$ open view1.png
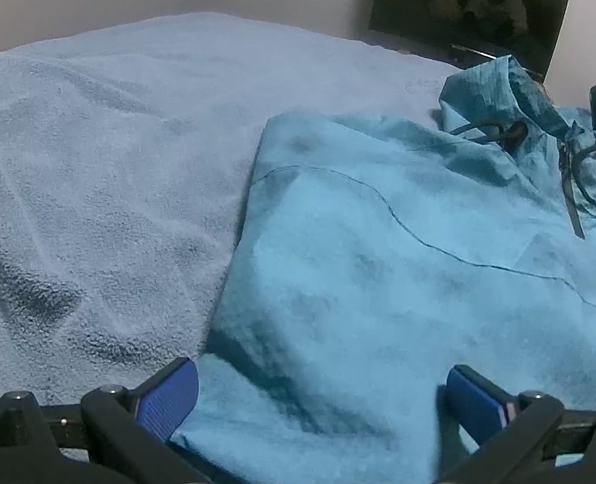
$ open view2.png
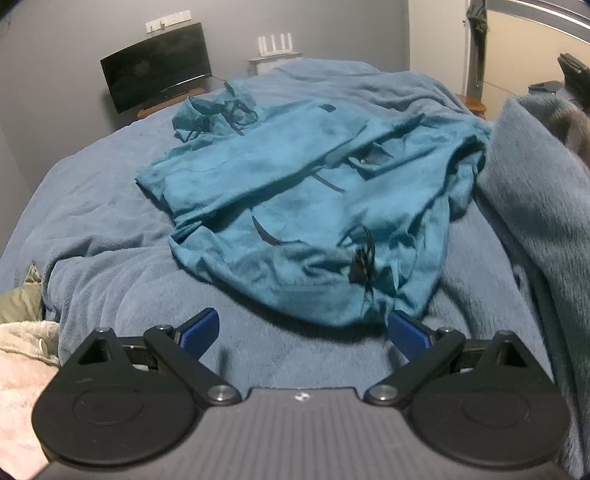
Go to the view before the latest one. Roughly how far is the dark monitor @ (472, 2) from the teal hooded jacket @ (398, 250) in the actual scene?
Around 70 inches, point to point.

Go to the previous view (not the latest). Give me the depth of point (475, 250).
Somewhere near 10 inches.

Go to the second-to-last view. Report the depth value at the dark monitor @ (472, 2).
59 inches or so.

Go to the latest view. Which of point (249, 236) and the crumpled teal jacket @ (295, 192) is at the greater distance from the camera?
The crumpled teal jacket @ (295, 192) is further away.

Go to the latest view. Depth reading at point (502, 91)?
The camera is 47 inches from point (502, 91).

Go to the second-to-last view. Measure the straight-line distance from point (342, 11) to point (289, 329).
About 86 inches, straight-line.

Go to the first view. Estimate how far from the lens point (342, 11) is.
77 inches from the camera.

